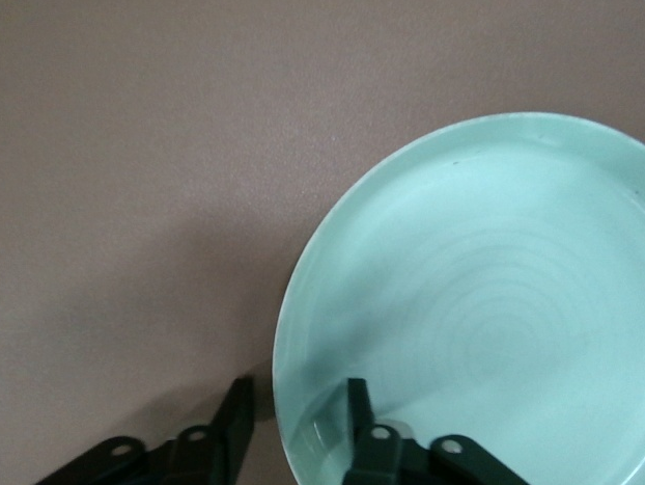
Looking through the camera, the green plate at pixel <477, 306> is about 15.9 cm away.
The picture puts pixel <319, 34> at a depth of 15.4 cm.
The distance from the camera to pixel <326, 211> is 15.6 cm.
